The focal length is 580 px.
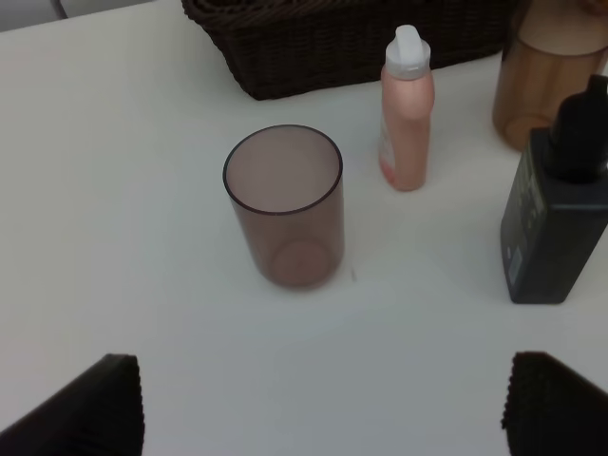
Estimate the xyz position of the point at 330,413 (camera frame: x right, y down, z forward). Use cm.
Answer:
(1.7, 11.7, 36.0)

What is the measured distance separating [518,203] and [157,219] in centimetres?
26.4

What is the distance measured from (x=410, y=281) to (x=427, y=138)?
103mm

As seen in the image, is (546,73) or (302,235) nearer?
(302,235)

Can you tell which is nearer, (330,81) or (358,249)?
(358,249)

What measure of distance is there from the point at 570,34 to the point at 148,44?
38.2cm

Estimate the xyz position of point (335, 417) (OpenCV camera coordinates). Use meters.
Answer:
(0.020, 0.119, 0.359)

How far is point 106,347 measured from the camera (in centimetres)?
39.2

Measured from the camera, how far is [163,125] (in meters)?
0.510

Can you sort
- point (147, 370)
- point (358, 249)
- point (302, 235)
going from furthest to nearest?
point (358, 249) > point (147, 370) > point (302, 235)

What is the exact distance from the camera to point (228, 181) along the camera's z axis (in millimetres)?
340

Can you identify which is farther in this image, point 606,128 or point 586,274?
point 586,274

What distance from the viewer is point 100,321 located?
403mm

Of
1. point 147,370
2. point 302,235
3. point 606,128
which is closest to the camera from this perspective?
point 606,128

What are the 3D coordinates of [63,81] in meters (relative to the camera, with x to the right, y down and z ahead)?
(-0.225, -0.135, 0.548)

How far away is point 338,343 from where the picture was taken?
1.267 ft

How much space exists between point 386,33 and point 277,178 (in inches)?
7.06

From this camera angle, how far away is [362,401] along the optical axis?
364mm

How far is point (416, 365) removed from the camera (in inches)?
14.79

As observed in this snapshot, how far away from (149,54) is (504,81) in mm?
332

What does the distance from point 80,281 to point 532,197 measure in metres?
0.311

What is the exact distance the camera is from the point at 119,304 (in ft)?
1.346

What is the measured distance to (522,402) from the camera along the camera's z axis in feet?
0.353
